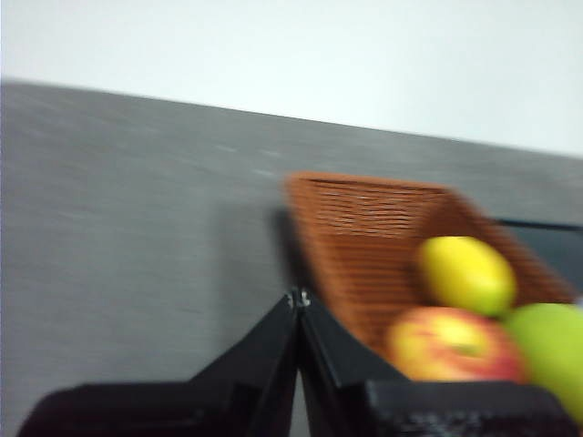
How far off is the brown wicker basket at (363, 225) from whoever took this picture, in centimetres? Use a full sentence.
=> From where the picture was taken, the brown wicker basket is about 42.6cm away.
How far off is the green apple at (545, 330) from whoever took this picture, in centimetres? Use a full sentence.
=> From where the picture was taken, the green apple at (545, 330) is about 24.1cm away.
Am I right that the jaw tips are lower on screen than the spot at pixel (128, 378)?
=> No.
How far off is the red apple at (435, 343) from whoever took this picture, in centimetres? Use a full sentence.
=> From where the picture was taken, the red apple at (435, 343) is about 21.1cm away.
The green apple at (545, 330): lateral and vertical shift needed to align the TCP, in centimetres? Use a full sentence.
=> To face the green apple at (545, 330) head-on, the hand should translate 14.3cm to the right and 7.3cm down.
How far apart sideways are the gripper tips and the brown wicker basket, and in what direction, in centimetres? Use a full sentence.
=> The left/right gap between the gripper fingers and the brown wicker basket measures 6.7cm to the right.
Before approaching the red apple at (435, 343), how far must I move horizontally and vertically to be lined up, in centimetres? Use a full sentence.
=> You point straight at the red apple at (435, 343) after moving 7.0cm to the right and 6.2cm down.
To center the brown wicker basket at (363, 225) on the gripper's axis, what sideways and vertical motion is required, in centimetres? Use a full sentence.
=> In the tool frame, pointing the fingers straight at the brown wicker basket at (363, 225) calls for a shift of 6.7cm to the right and 8.3cm down.
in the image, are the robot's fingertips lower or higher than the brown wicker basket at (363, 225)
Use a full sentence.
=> In the image, the robot's fingertips appear lower than the brown wicker basket at (363, 225).
